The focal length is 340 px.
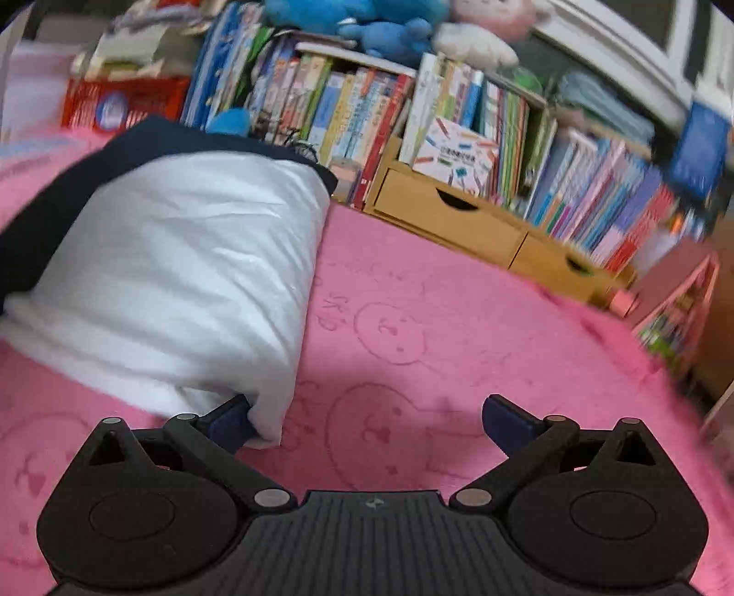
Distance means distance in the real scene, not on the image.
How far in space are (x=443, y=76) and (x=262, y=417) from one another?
22.15 inches

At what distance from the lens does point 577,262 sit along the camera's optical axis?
19.64 inches

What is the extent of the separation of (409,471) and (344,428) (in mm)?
38

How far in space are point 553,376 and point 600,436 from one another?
0.781 ft

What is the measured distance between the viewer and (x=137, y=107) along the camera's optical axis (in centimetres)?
41.3

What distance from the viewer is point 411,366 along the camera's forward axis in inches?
8.75

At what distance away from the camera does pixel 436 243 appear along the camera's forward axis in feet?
1.677

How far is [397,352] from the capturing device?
0.754 feet

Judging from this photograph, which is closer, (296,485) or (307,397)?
(296,485)

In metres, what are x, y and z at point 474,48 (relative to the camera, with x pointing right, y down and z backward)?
(0.163, -0.439, -0.417)

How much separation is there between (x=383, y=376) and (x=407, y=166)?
1.234 feet

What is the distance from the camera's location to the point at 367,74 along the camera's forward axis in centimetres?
44.0

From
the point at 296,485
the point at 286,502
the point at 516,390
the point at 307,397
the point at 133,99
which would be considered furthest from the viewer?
the point at 133,99

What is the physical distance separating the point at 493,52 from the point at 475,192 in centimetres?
26.0

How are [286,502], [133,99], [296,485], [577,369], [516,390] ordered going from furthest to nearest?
1. [133,99]
2. [577,369]
3. [516,390]
4. [296,485]
5. [286,502]

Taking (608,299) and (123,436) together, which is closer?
(123,436)

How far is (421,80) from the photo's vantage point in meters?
0.459

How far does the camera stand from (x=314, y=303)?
24.1 centimetres

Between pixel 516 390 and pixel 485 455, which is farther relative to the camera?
pixel 516 390

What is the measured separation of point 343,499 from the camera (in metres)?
0.057

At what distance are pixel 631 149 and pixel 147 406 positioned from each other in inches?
28.26

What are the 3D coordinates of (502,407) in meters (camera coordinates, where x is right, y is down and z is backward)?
(0.044, 0.031, -0.111)

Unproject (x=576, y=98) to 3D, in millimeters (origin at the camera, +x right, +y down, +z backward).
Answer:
(355, -386, -437)
